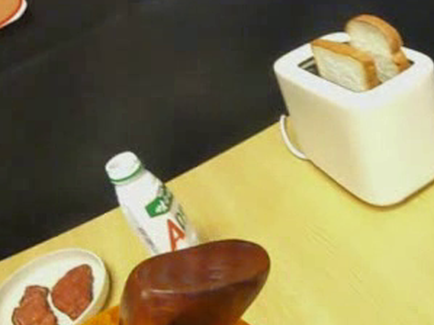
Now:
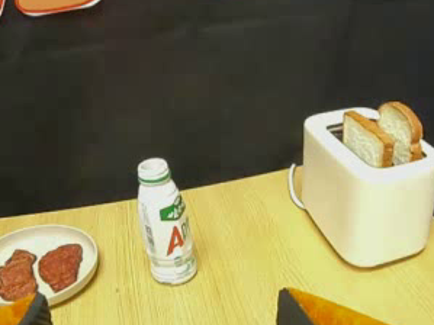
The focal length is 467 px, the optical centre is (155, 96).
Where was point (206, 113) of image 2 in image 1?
[175, 91]
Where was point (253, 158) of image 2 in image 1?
[238, 123]
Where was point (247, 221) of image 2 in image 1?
[252, 190]
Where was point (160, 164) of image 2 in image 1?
[129, 158]
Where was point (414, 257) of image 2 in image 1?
out of view
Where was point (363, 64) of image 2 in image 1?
out of view
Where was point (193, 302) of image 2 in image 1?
hidden
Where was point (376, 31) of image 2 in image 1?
out of view
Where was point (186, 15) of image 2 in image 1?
out of view
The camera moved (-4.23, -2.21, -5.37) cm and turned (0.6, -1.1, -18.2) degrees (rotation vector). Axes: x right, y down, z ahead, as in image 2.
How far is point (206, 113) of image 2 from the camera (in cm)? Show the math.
Same point in image 1: (175, 91)
Lens distortion: small
Corrected for the turn = (175, 91) rotated by (-0.6, 1.1, 18.2) degrees = (184, 104)
Shift in x = 184 - 206 = -22 px
Pixels from centre = 184 - 155 = 29 px
Depth = (focal length × move right - pixels from centre × move ahead) / shift = (467 × (-4.23) - 29 × (-5.37)) / (-22) = (-1975.41 - (-155.73)) / (-22) = -1819.68 / (-22) = 82.7 cm
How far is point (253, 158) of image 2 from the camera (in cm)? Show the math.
Same point in image 1: (238, 123)
Lens distortion: too large to triangulate
Depth by eye ≈ 85.1 cm
